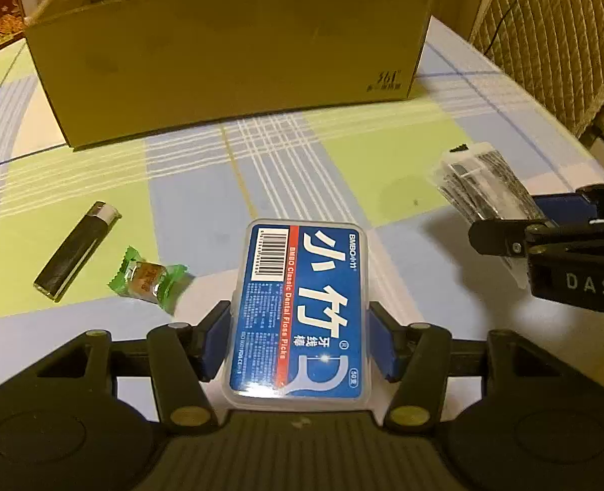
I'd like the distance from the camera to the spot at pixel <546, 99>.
0.689 meters

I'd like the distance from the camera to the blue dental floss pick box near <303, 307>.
0.135 meters

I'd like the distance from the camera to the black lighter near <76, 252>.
0.219 meters

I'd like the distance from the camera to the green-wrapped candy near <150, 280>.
0.206 meters

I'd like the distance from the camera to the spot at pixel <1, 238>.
0.227 meters

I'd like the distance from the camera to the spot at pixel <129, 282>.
0.205 meters

